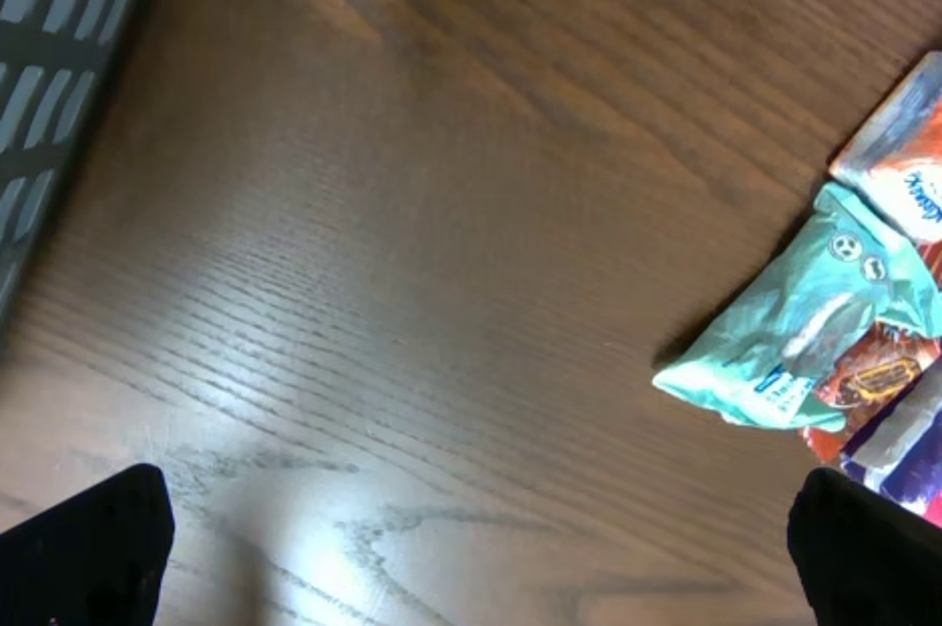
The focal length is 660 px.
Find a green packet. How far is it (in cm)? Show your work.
Pixel: (848, 281)
Edges: (738, 425), (903, 238)
Apparent span = √((903 - 738)² + (425 - 238)²) = 249 px
Real span ≈ 11.1 cm
Depth = focal length × real span / apparent span = 660 × 11.1 / 249 = 29.4 cm
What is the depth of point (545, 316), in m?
0.31
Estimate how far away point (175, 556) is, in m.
0.31
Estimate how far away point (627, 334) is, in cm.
31.4
